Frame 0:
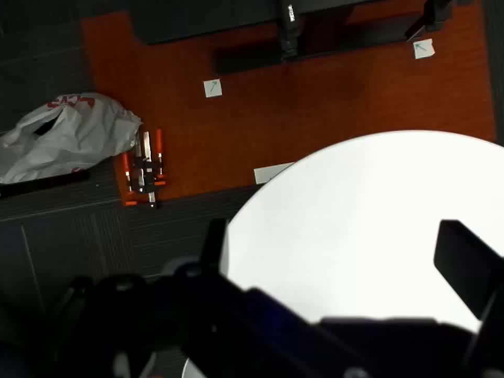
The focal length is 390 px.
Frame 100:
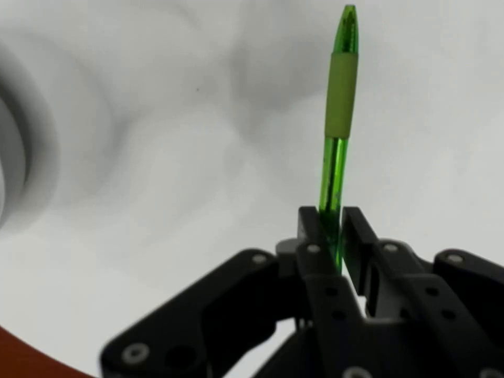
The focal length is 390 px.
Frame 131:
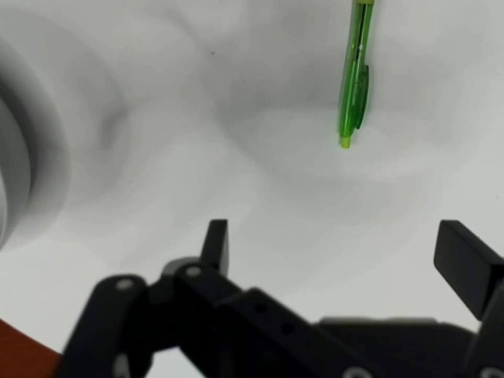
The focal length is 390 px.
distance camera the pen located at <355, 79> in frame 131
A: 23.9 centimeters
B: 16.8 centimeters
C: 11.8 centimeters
A: 23.9 centimeters

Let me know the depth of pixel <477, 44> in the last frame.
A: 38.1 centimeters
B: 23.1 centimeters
B: 23.1 centimeters

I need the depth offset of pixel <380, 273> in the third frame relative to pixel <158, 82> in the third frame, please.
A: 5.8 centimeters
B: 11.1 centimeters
A: 5.8 centimeters

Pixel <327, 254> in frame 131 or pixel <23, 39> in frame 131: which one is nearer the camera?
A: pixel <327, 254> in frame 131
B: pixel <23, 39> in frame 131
B: pixel <23, 39> in frame 131

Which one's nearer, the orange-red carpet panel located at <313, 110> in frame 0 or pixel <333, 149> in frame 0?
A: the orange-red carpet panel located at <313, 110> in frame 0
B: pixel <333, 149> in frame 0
B: pixel <333, 149> in frame 0

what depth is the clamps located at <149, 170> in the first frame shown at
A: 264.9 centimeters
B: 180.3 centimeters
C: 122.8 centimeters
C: 122.8 centimeters

